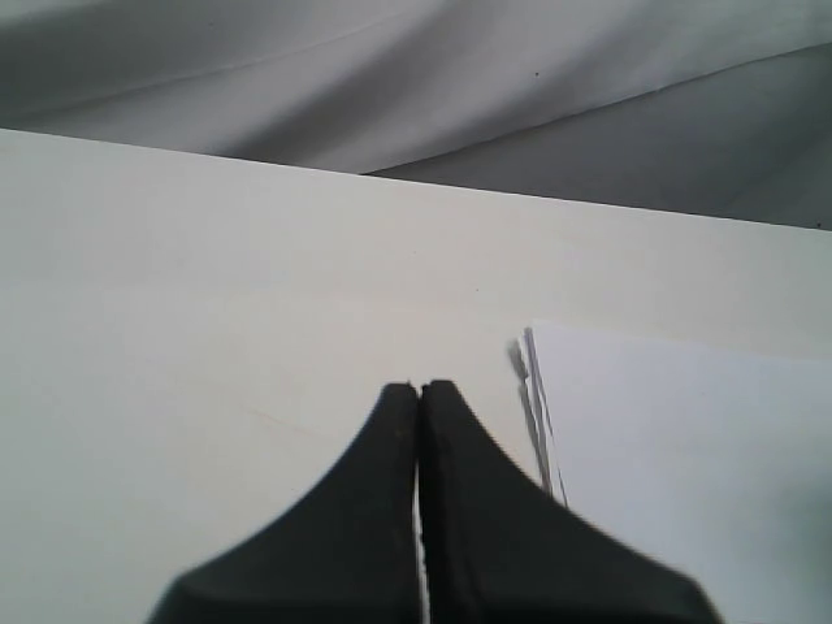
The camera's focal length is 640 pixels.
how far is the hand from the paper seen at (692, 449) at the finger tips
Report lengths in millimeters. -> That's about 319 mm.
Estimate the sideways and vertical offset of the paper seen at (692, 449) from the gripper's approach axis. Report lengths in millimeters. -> Move 164 mm to the right and 156 mm down.
